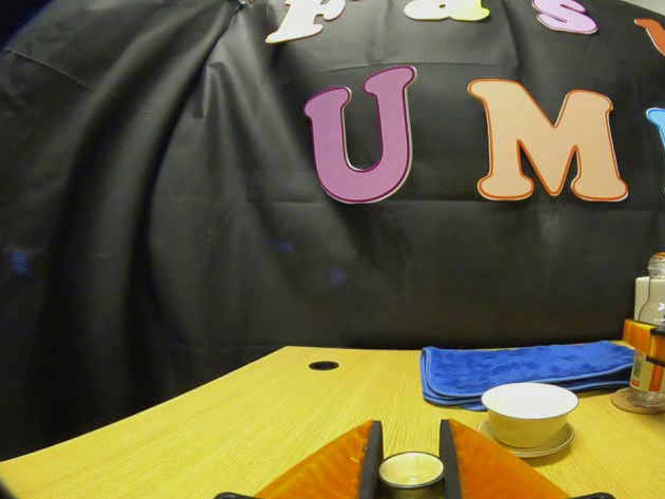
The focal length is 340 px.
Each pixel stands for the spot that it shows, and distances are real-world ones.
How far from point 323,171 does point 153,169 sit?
389 millimetres

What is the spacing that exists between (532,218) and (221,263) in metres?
0.668

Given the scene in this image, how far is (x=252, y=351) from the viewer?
725 mm

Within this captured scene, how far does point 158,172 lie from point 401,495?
78.5cm

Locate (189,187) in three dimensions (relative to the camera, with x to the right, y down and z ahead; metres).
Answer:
(-0.331, -0.161, 0.709)

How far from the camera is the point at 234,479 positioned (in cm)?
20.4

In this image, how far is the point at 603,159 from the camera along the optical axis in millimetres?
536

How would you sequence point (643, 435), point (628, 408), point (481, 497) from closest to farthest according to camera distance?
1. point (481, 497)
2. point (643, 435)
3. point (628, 408)

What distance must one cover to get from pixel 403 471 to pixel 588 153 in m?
0.768

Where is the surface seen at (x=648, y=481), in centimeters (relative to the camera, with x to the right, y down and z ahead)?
(21.3, 19.0, 9.9)

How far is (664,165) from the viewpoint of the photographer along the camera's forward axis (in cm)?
47.7

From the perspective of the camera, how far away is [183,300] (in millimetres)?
669

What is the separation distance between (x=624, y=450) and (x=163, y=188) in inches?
34.83

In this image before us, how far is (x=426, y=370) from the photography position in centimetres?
43.9

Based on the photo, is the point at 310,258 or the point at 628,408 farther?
the point at 310,258

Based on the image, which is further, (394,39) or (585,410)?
(394,39)

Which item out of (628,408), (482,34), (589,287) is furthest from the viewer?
(482,34)

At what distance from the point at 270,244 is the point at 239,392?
391 mm

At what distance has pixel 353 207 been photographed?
692mm

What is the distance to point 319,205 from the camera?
715 mm

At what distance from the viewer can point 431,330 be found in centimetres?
63.5

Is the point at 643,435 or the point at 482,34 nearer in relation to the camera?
the point at 643,435

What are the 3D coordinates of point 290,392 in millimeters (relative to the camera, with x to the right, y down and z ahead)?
(-67, 220, 426)
